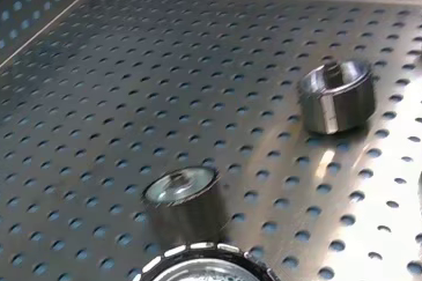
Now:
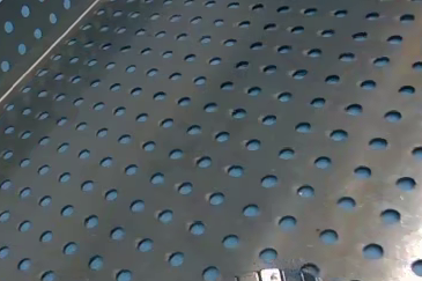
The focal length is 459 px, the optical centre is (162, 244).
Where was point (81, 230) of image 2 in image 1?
out of view
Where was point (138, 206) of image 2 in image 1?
[18, 226]
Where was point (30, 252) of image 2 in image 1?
out of view
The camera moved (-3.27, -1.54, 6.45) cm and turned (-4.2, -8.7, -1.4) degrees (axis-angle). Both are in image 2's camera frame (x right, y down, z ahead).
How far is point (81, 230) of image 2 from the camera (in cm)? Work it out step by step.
Match in image 1: out of view, so can't triangulate
Estimated depth: about 22.7 cm
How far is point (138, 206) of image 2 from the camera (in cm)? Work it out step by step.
Match in image 1: (18, 226)
Lens distortion: small
Without the rotation = (18, 226) rotated by (4.2, 8.7, 1.4) degrees = (92, 191)
Disparity in x = 92 - 138 = -46 px
Pixels from centre = 92 - 162 = -70 px
Depth = (focal length * move right - pixels from centre * move ahead) / disparity = (459 * (-3.27) - (-70) * 6.45) / (-46) = (-1500.93 - (-451.5)) / (-46) = -1049.43 / (-46) = 22.8 cm
